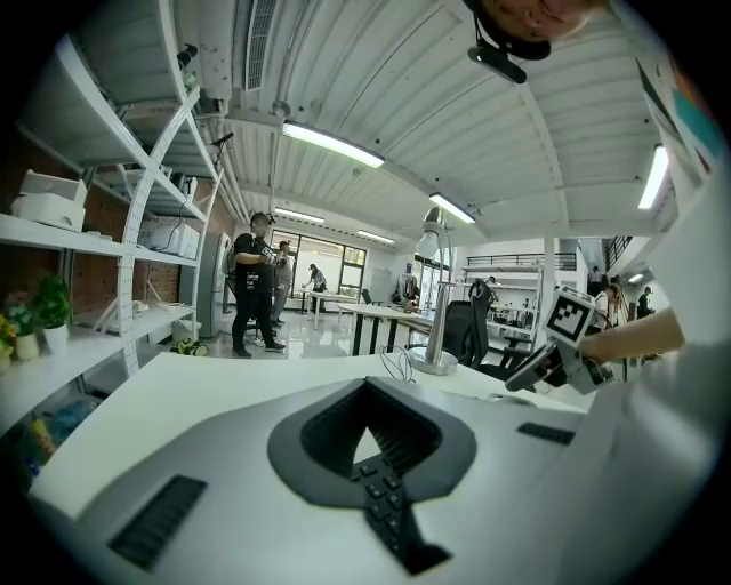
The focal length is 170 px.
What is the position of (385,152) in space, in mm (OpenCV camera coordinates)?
(274, -2001, 2066)

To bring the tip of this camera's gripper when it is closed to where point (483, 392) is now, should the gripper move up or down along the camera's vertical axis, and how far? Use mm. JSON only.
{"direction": "down", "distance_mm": 184}

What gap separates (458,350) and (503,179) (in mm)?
2771

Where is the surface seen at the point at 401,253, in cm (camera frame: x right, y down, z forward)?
(107.2, -119.6, 513.4)

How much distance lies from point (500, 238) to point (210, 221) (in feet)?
21.365

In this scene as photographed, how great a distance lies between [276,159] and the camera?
205.1 cm

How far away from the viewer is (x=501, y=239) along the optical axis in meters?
3.705

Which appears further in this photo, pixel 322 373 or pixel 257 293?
pixel 257 293

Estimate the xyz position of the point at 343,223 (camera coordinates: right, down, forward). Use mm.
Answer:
(-638, -1903, 4552)

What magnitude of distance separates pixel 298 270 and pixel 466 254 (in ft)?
15.965

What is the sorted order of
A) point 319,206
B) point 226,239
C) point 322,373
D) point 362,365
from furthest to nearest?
point 319,206, point 226,239, point 362,365, point 322,373

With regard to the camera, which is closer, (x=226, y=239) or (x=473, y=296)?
(x=473, y=296)

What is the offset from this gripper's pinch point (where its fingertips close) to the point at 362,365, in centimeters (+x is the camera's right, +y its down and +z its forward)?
(-1.7, 13.4, 31.4)

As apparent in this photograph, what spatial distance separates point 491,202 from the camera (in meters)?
2.728

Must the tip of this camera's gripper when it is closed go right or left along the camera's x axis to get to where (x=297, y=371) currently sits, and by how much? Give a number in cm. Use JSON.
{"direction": "left", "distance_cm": 15.5}

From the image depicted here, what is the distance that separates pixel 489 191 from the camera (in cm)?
246.6

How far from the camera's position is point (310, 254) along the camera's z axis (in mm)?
4591

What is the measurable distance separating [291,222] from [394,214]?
2800 millimetres

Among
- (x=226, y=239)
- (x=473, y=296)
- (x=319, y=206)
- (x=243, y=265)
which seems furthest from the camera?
(x=319, y=206)

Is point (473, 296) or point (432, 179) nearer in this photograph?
point (473, 296)

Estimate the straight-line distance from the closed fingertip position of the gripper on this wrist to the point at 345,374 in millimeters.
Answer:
292

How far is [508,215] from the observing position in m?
2.974

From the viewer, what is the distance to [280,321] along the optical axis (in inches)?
134.77

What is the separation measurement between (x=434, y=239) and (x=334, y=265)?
4527mm

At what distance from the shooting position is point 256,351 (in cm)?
196.3

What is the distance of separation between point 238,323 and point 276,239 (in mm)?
3437

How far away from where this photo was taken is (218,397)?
19.3 centimetres
